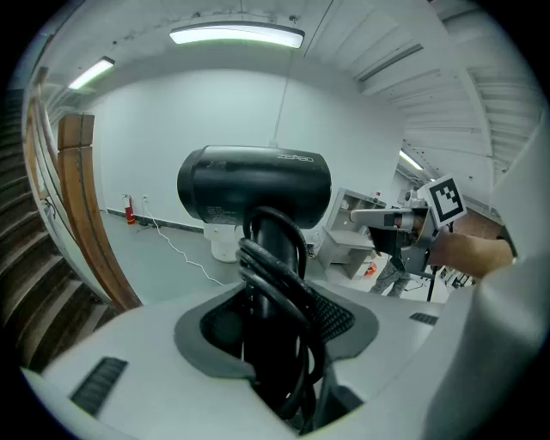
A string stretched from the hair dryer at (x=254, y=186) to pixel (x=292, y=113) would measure 165 cm.
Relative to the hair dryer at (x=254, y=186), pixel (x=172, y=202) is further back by 144 cm.
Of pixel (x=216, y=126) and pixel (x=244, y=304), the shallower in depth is pixel (x=244, y=304).
